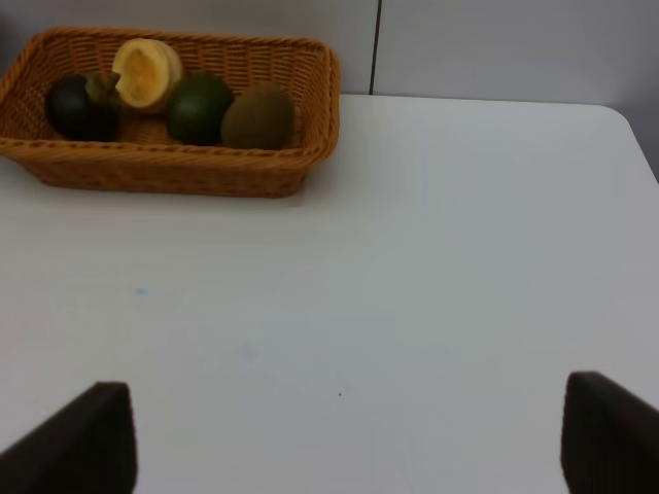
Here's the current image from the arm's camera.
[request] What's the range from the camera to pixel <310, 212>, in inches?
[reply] 21.2 inches
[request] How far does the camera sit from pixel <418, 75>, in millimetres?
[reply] 643 millimetres
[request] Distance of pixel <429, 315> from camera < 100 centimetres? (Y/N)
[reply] Y
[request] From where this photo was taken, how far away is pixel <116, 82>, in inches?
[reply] 21.8 inches
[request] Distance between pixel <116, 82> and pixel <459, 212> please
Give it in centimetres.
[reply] 32.3 centimetres
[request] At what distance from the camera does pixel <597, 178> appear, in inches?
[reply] 22.8 inches
